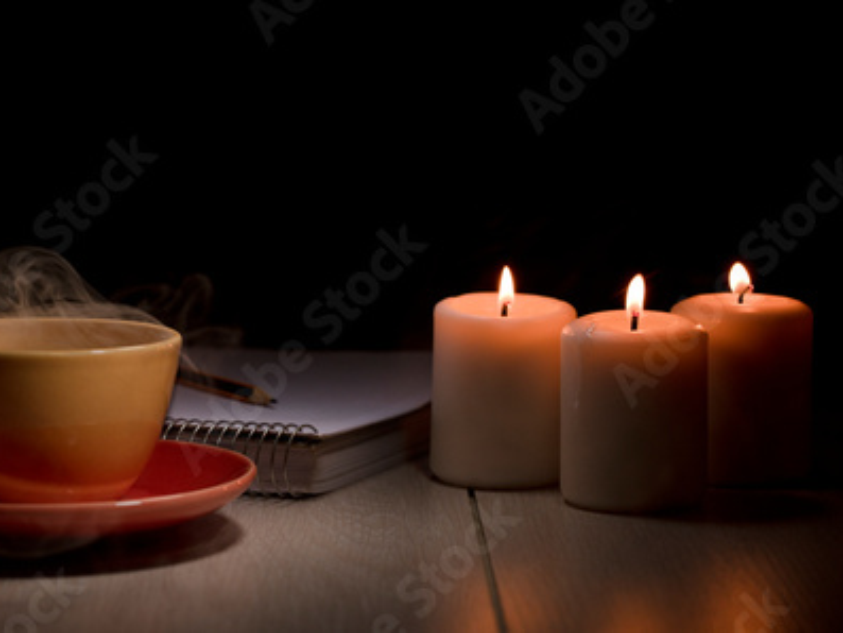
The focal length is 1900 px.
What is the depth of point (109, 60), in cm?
106.7
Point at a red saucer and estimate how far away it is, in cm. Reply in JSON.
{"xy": [85, 521], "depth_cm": 66.6}
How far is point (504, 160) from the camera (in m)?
1.03
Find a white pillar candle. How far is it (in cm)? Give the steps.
Location: (633, 411)
Opposite edges: (631, 510), (638, 277)
Apparent span = √((638 - 631)² + (510 - 277)²) = 233 px
Real span ≈ 9.4 cm
Depth = focal length · real span / apparent span = 1900 · 9.4 / 233 = 76.7 cm
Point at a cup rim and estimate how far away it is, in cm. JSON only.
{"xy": [28, 353], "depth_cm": 67.0}
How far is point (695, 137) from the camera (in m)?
0.99
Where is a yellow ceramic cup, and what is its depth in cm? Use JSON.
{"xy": [28, 404], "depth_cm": 67.4}
